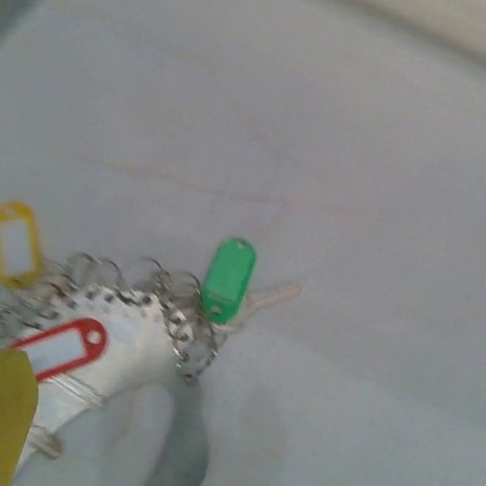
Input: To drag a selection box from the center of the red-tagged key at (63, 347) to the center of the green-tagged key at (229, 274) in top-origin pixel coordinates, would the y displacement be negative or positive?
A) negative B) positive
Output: A
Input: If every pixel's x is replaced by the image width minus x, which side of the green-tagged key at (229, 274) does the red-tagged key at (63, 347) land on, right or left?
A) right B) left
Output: A
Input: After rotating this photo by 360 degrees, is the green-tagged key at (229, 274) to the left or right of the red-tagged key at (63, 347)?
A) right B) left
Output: A
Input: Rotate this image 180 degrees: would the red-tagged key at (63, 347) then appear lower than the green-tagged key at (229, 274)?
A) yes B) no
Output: B
